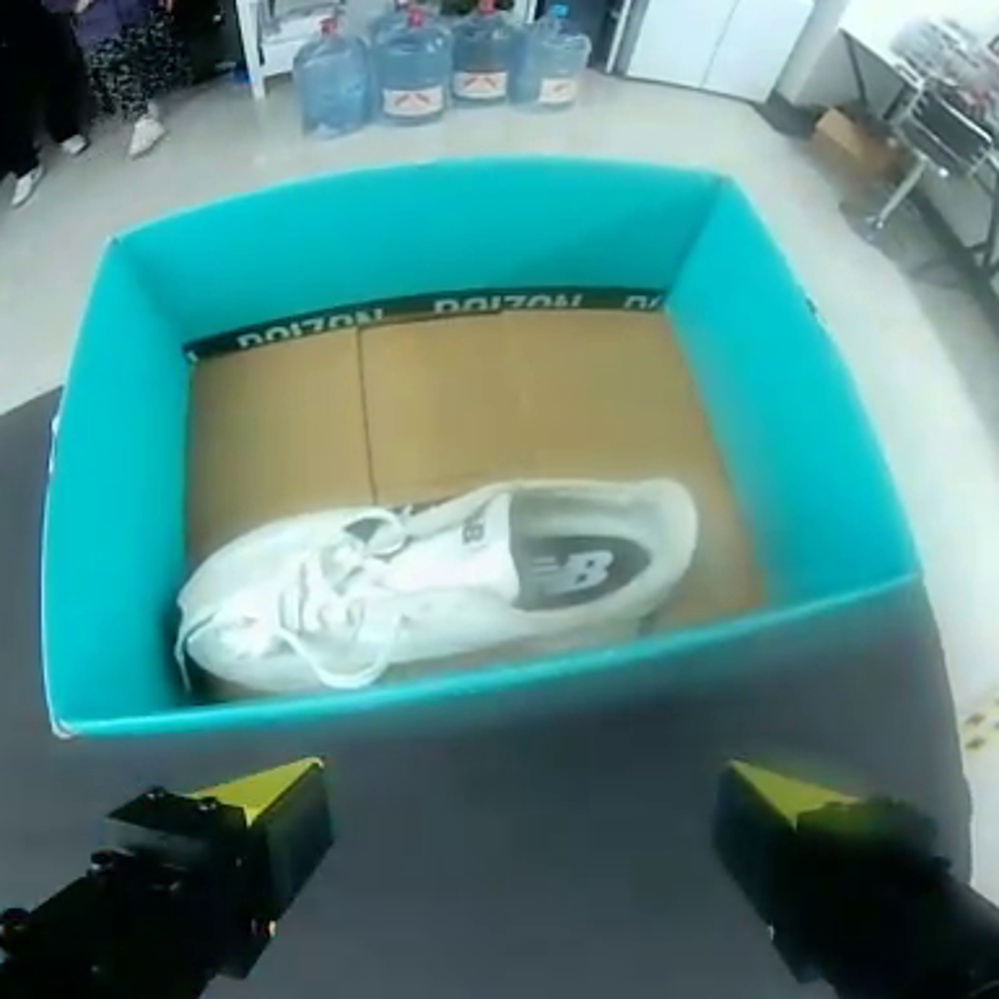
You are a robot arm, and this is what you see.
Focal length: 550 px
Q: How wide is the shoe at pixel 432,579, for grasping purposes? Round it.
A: 7 cm
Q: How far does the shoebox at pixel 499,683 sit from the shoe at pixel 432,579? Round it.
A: 7 cm
